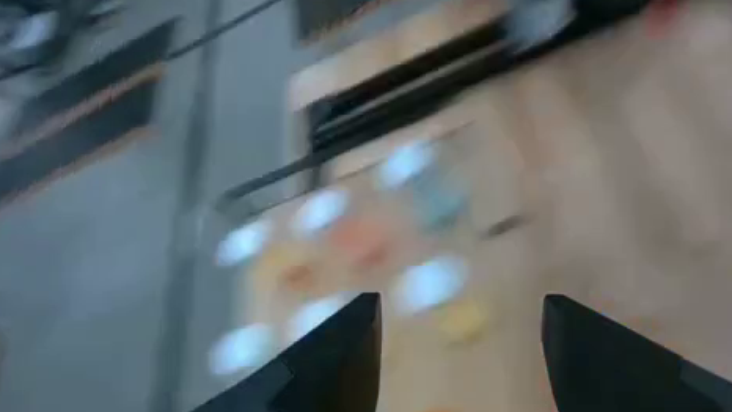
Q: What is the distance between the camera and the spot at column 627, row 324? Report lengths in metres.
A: around 0.381 metres
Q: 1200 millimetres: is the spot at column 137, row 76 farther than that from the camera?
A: yes
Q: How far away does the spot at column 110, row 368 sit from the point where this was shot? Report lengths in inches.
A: around 76.4 inches
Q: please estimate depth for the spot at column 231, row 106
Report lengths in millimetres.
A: around 2412 millimetres
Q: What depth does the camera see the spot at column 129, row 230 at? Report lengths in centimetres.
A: around 231.9 centimetres
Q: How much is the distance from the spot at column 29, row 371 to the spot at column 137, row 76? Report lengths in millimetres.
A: around 1639 millimetres
